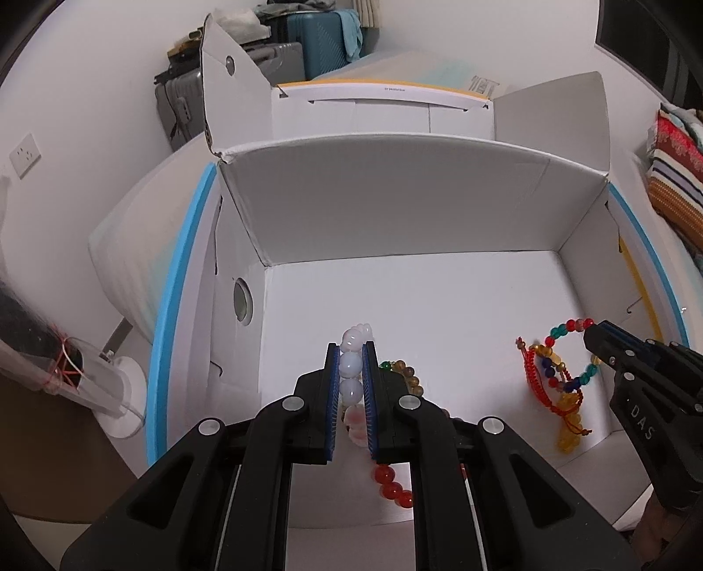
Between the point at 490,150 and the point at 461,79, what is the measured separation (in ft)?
2.925

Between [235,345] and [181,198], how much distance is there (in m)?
0.249

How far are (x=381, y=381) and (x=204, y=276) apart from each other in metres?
0.095

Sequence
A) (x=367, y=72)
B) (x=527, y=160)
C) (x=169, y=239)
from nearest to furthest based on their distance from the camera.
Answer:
(x=527, y=160) → (x=169, y=239) → (x=367, y=72)

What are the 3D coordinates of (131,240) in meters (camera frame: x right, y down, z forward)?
(-0.278, -0.062, 0.257)

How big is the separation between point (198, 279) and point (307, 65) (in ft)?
3.178

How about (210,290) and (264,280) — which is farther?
(264,280)

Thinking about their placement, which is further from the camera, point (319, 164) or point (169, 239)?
point (169, 239)

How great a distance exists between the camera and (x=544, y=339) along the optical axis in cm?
19.6

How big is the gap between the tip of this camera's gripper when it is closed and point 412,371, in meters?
0.076

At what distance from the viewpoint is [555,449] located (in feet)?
0.478

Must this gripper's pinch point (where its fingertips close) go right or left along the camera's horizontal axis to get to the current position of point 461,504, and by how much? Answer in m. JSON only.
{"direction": "right", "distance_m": 0.023}

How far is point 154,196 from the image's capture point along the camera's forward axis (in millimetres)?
290

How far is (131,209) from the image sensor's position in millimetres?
281

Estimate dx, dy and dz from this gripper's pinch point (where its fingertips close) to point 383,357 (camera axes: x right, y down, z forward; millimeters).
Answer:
(25, 16, 65)

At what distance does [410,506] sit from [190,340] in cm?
17.1

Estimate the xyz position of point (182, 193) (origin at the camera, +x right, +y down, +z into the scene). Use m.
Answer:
(-0.221, -0.126, 0.293)

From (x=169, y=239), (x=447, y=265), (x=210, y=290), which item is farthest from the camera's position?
(x=169, y=239)

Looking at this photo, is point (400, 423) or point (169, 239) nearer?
point (400, 423)

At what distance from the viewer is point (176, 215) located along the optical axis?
0.896 ft

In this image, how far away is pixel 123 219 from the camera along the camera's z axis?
27.3 cm

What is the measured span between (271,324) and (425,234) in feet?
0.482

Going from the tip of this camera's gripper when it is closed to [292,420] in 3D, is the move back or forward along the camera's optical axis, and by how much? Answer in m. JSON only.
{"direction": "back", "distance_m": 0.061}

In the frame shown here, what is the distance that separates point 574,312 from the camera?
0.682 ft

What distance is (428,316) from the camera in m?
0.211

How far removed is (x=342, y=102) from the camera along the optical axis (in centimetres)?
30.9

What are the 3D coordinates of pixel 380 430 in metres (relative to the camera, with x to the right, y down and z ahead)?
(0.008, 0.039, 0.067)
